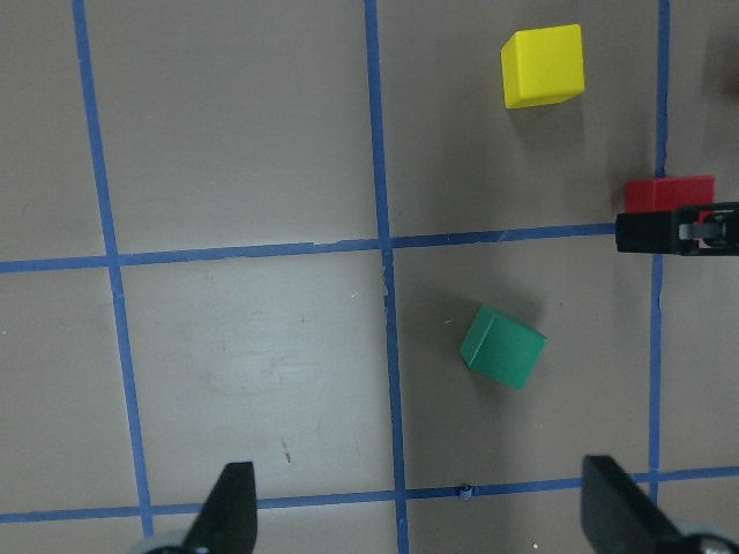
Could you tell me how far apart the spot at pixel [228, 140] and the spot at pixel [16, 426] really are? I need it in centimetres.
33.0 centimeters
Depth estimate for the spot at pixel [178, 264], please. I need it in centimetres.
47.1 centimeters
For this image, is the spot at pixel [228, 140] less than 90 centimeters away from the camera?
Yes
